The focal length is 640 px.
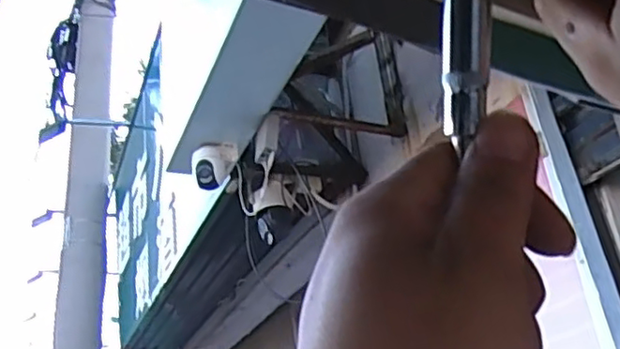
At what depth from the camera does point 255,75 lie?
182.6 centimetres

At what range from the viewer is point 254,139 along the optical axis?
191.6 cm

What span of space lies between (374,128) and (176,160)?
0.678 metres

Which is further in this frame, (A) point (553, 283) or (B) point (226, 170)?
(B) point (226, 170)

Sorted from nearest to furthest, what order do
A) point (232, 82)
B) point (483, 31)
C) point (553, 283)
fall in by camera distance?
point (483, 31) → point (553, 283) → point (232, 82)

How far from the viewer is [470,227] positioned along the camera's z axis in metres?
0.176

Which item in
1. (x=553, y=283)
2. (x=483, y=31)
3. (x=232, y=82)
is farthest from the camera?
(x=232, y=82)

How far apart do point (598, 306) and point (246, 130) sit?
1.038 m

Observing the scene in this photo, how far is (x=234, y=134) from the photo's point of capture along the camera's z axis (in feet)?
6.276

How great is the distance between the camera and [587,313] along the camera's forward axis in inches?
54.03

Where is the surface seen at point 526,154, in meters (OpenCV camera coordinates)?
(0.066, -0.006, 0.201)

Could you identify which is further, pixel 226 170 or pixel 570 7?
pixel 226 170

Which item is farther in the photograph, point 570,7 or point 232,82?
point 232,82

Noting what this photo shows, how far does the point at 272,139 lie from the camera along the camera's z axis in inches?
70.62

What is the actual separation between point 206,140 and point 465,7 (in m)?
1.733

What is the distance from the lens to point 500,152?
0.663ft

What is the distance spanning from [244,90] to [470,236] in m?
1.729

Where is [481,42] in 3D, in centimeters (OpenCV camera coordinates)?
(5.3, -4.1, 20.8)

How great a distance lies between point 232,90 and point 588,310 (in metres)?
1.083

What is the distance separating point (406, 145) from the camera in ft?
6.985

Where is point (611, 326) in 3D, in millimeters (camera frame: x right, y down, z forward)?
(579, 294, 1270)

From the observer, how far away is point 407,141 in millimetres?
2118
